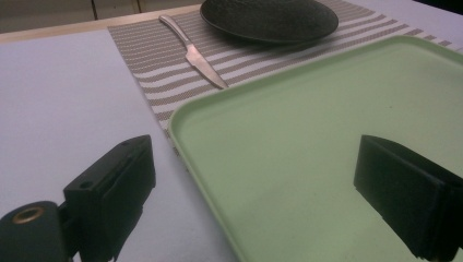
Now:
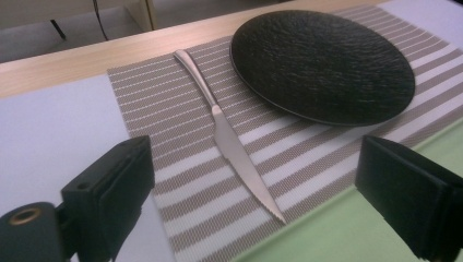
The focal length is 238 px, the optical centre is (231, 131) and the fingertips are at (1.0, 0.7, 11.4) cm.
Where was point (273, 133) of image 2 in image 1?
[231, 55]
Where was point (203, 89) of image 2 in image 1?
[180, 35]
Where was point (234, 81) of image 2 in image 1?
[204, 31]
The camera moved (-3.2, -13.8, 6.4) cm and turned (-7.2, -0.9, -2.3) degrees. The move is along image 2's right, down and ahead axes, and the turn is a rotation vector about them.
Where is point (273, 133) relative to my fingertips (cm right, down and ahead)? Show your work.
Same point in image 1: (231, 55)
Lens distortion: small
With the camera's turn undone = (231, 55) rotated by (7.2, 0.9, 2.3) degrees = (239, 21)
Disparity in y = 21 − 133 = -112 px
Pixels from centre = 21 − 131 = -110 px
Depth = (focal length × move down − pixels from centre × move ahead) ÷ disparity = (238 × (-13.8) − (-110) × 6.4) ÷ (-112) = (-3284.4 − (-704)) ÷ (-112) = -2580.4 ÷ (-112) = 23.0 cm
Right of the camera = (x − centre x) × depth ÷ focal length = (273 − 231) × 23.0 ÷ 238 = 4.1 cm
Down from the camera = (y − centre y) × depth ÷ focal length = (133 − 131) × 23.0 ÷ 238 = 0.2 cm
From the fingertips = (right, down, depth) − fingertips = (4.1, 0.2, 23.0) − (1.0, 0.7, 11.4) = (3.1, -0.5, 11.6) cm
Between the fingers? no
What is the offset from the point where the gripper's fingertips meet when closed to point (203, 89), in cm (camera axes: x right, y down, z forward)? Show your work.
Same point in image 1: (180, 35)
Lens distortion: small
With the camera's turn undone = (180, 35) rotated by (7.2, 0.9, 2.3) degrees = (186, -4)
Disparity in y = -4 − 89 = -93 px
Pixels from centre = -4 − 131 = -135 px
Depth = (focal length × move down − pixels from centre × move ahead) ÷ disparity = (238 × (-13.8) − (-135) × 6.4) ÷ (-93) = (-3284.4 − (-864)) ÷ (-93) = -2420.4 ÷ (-93) = 26.0 cm
Right of the camera = (x − centre x) × depth ÷ focal length = (203 − 231) × 26.0 ÷ 238 = -3.1 cm
Down from the camera = (y − centre y) × depth ÷ focal length = (89 − 131) × 26.0 ÷ 238 = -4.6 cm
From the fingertips = (right, down, depth) − fingertips = (-3.1, -4.6, 26.0) − (1.0, 0.7, 11.4) = (-4.1, -5.3, 14.6) cm
Between the fingers? no
